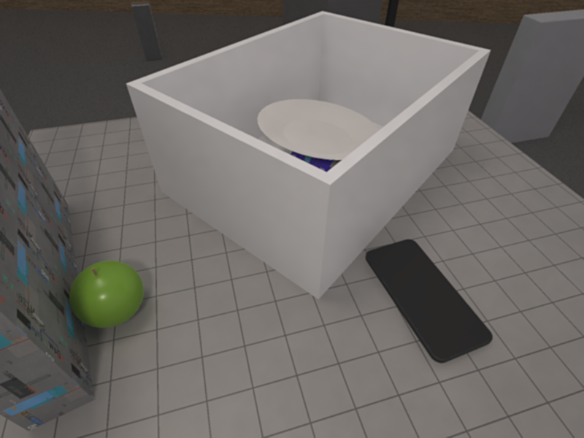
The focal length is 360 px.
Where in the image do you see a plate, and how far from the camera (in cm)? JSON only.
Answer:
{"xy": [315, 128], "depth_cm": 57.3}

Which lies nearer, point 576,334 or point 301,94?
point 576,334

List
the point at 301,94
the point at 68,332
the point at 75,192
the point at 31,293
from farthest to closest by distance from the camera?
the point at 301,94
the point at 75,192
the point at 68,332
the point at 31,293

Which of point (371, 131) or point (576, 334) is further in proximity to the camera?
point (371, 131)

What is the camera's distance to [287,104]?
59.4cm

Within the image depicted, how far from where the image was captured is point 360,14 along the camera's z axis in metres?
1.847

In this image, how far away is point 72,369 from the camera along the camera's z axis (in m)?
0.310

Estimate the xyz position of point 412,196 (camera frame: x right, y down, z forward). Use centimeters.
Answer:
(18.4, -3.5, 54.6)

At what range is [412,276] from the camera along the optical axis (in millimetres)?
429

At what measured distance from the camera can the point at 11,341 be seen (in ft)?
0.803

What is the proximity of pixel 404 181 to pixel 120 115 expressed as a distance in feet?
7.231

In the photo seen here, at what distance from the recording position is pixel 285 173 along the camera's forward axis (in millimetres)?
326

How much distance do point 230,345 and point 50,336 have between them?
0.525ft

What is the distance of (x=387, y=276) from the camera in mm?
429

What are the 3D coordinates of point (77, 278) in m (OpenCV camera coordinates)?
(-0.216, 0.060, 0.362)

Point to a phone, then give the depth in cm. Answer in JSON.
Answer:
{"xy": [428, 301], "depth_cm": 40.4}

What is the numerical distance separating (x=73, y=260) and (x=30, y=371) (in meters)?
0.196

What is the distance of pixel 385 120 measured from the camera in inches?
26.65

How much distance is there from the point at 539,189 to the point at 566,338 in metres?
0.265
